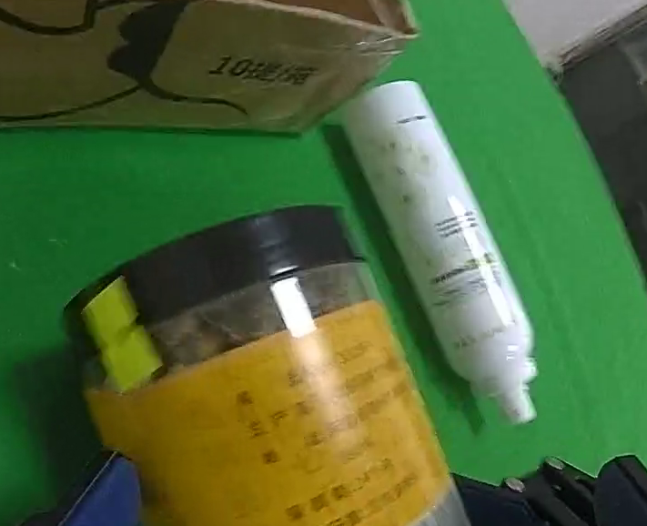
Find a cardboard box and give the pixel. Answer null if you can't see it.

[17, 55]

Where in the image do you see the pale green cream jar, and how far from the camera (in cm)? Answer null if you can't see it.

null

